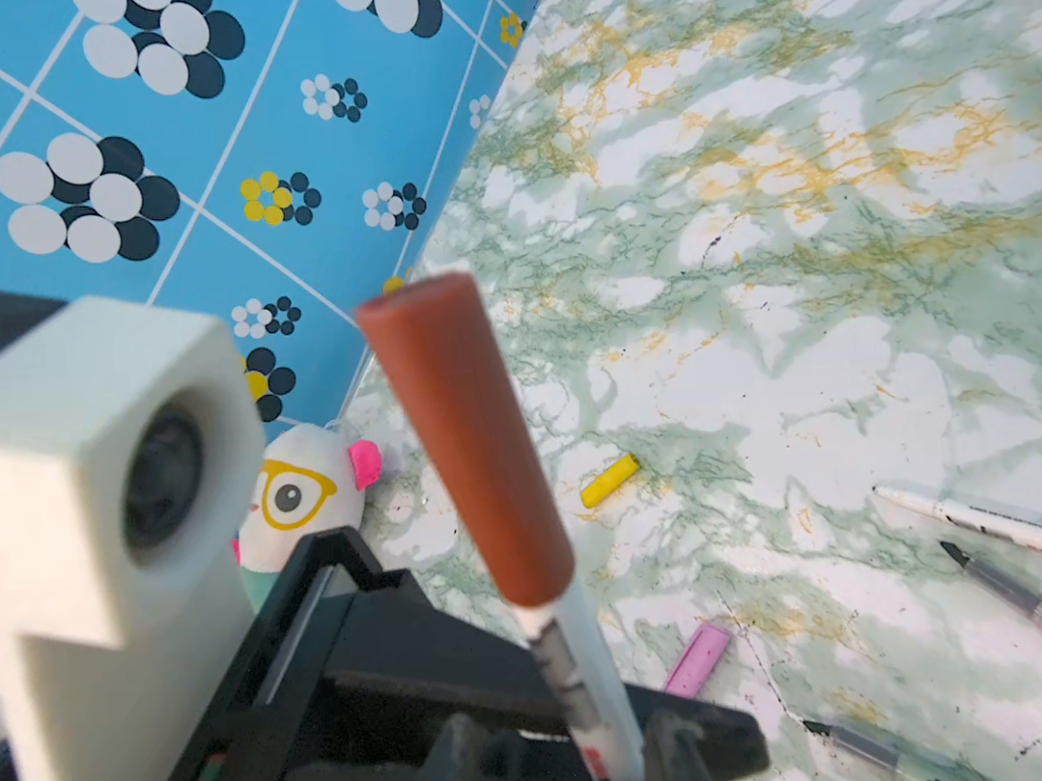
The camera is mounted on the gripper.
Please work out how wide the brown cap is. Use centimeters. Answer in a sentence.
Measured across, the brown cap comes to 1.1cm.
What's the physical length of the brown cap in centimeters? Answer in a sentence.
In the real world, the longest dimension of the brown cap is about 3.9cm.
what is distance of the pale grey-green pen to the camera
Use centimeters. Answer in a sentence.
The distance from the camera to the pale grey-green pen is 25.4cm.
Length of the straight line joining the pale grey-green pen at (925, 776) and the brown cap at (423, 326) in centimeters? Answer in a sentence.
The distance from the pale grey-green pen at (925, 776) to the brown cap at (423, 326) is 29.2cm.
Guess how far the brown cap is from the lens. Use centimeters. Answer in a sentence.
The depth of the brown cap is 6.3cm.
